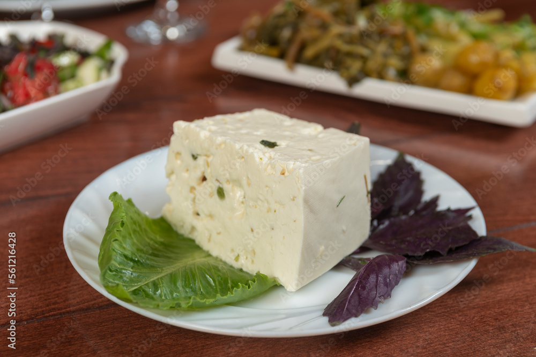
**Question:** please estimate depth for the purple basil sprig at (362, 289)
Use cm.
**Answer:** 35.2

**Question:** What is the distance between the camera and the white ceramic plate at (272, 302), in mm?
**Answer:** 368

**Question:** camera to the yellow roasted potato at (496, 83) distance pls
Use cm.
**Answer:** 56.7

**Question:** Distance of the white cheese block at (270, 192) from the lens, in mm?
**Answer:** 373

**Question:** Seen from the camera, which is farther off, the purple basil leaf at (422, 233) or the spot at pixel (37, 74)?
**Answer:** spot at pixel (37, 74)

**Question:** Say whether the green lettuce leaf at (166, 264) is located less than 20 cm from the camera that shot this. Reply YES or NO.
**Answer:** NO

